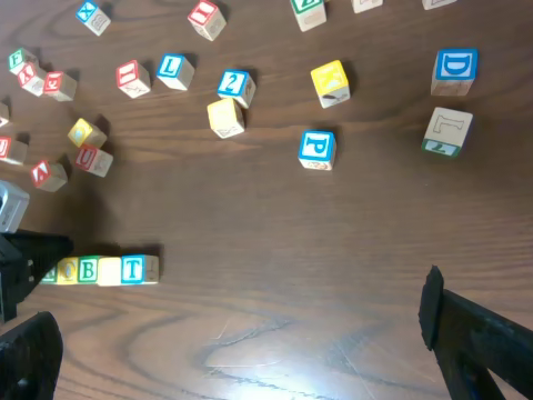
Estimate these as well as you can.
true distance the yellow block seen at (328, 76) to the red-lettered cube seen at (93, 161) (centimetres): 29
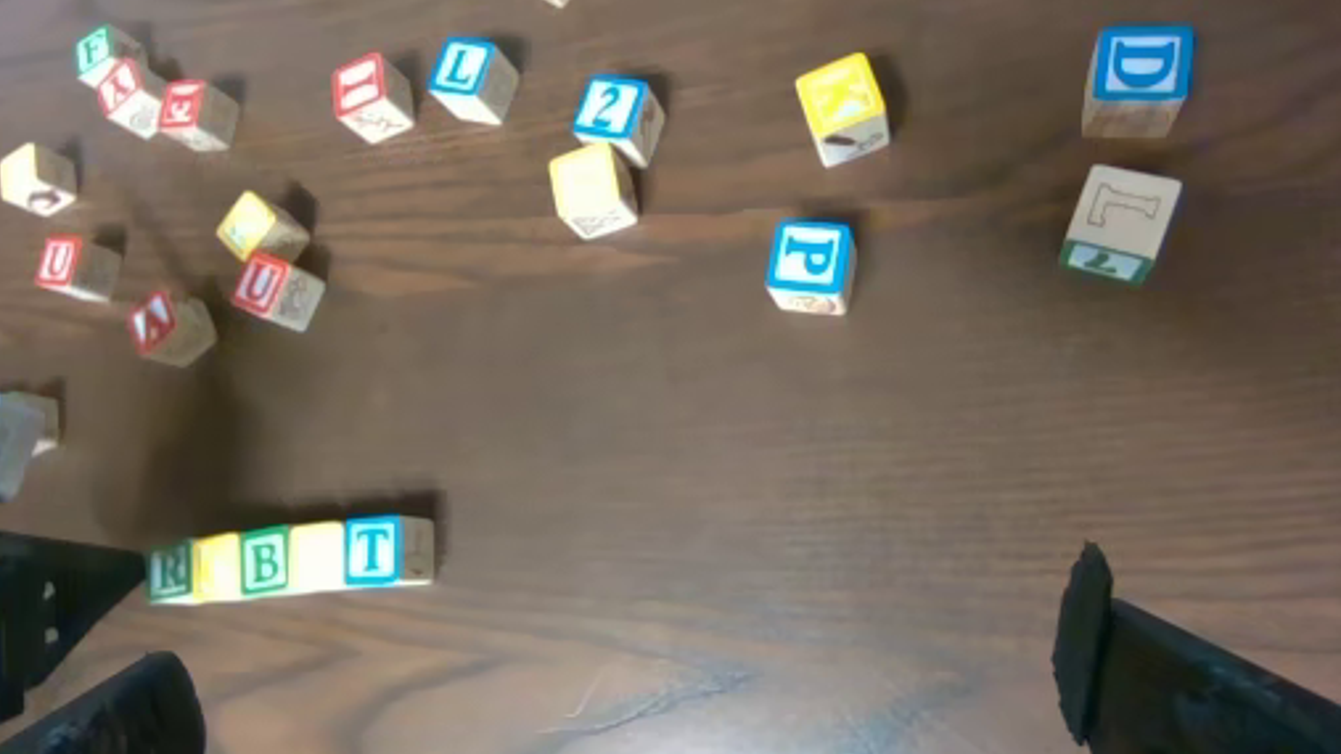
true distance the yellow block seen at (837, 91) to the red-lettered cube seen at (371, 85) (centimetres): 24
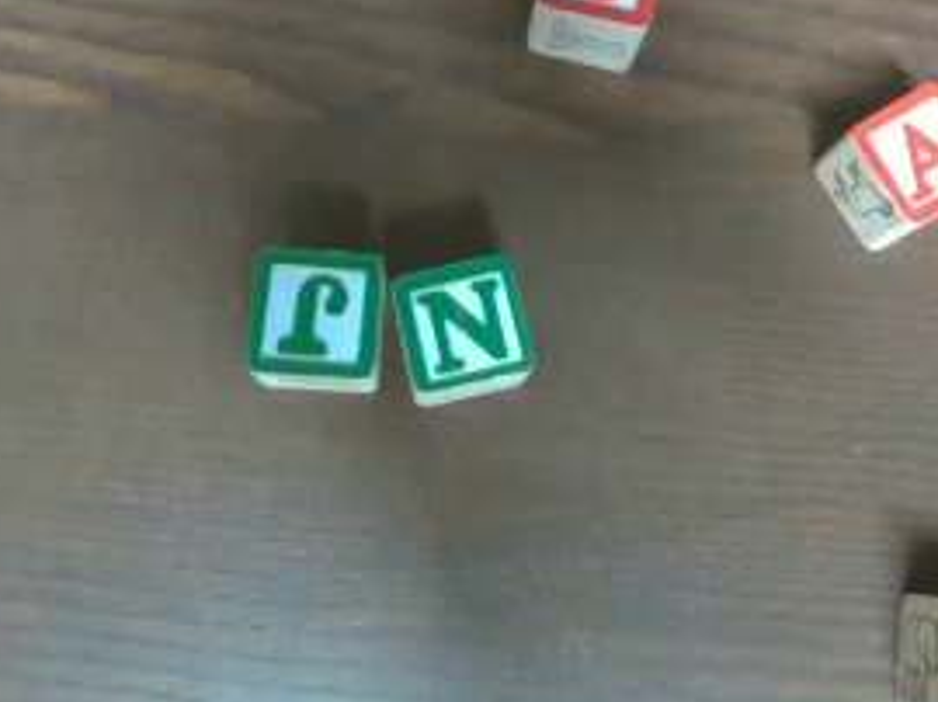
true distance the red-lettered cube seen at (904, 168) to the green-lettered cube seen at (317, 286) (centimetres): 15
